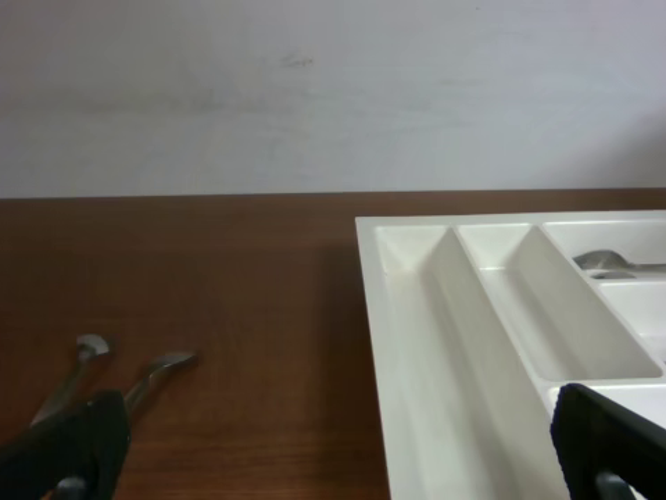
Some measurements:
deeper of the surface at [215, 274] and the surface at [487, 436] - The surface at [215, 274]
the surface at [182, 335] compared to the surface at [525, 415], nearer - The surface at [525, 415]
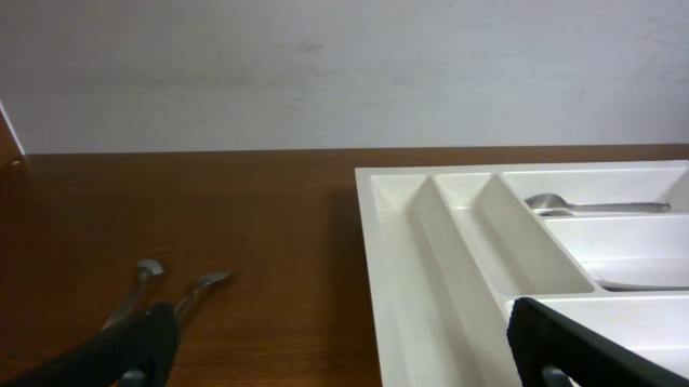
deeper of the surface at [584, 30] and the surface at [619, 224] - The surface at [584, 30]
the surface at [358, 123] compared to the surface at [473, 276], nearer - The surface at [473, 276]
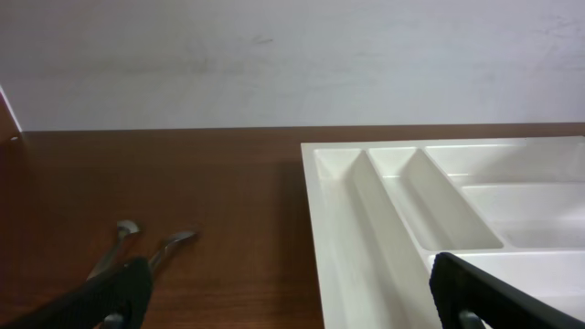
deeper of the surface at [24, 38] and the surface at [424, 225] - The surface at [24, 38]
the surface at [549, 279] compared to the surface at [101, 316], nearer - The surface at [101, 316]
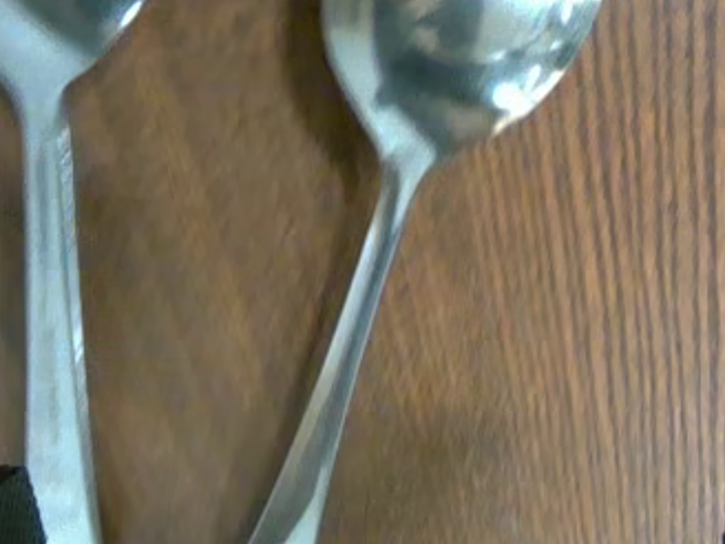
deeper of the surface at [717, 253] and the surface at [38, 483] - The surface at [38, 483]
